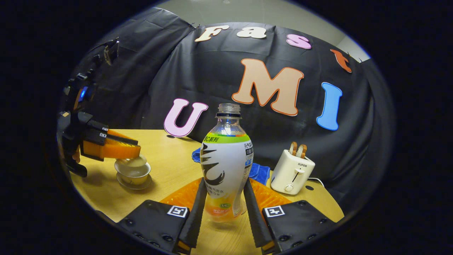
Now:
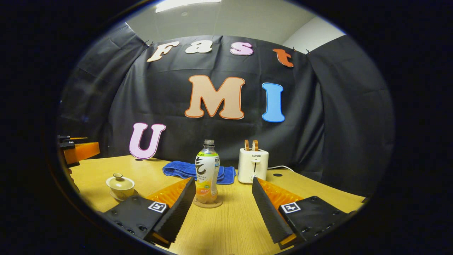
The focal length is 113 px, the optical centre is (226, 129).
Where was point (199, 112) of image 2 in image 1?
[248, 98]
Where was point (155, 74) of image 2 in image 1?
[203, 53]
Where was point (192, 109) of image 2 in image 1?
[241, 94]
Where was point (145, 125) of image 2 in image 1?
[187, 102]
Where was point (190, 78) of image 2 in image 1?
[243, 61]
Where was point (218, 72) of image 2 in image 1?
[274, 59]
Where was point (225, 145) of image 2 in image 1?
[269, 141]
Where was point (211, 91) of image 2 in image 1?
[266, 78]
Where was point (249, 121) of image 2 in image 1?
[301, 121]
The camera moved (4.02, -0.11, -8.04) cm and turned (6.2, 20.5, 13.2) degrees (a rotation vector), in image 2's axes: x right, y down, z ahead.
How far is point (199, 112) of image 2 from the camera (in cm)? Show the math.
Match in image 1: (248, 98)
Lens distortion: too large to triangulate
Estimated depth ~ 68.4 cm
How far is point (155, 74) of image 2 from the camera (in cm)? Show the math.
Match in image 1: (203, 53)
Lens distortion: too large to triangulate
Estimated depth ~ 71.1 cm
